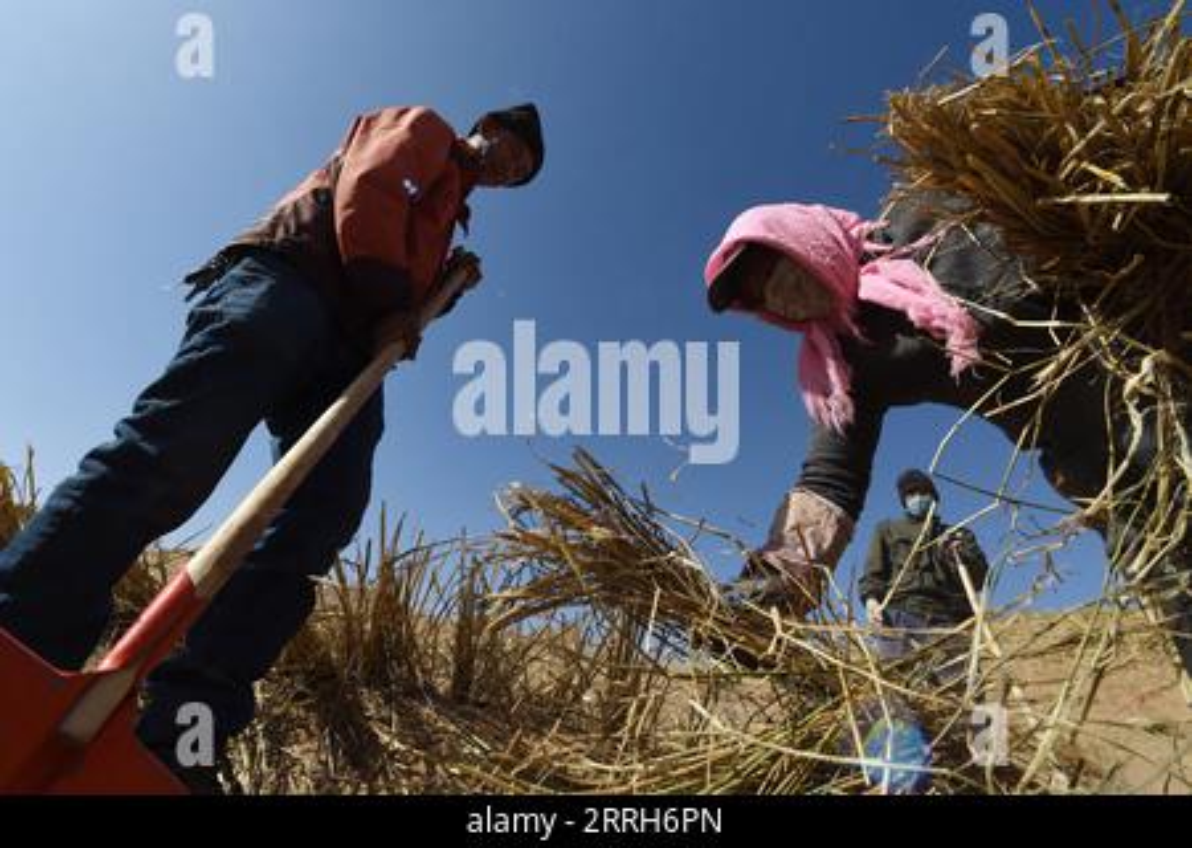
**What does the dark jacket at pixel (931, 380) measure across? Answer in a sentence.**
For the dark jacket at pixel (931, 380), the width is 1.8 feet.

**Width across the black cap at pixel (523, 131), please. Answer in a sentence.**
The estimated width of the black cap at pixel (523, 131) is 0.6 feet.

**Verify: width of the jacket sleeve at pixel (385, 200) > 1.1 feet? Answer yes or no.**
no

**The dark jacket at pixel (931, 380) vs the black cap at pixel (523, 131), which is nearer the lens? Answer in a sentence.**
Comparing the dark jacket at pixel (931, 380) with the black cap at pixel (523, 131), the nearer to the camera is the dark jacket.

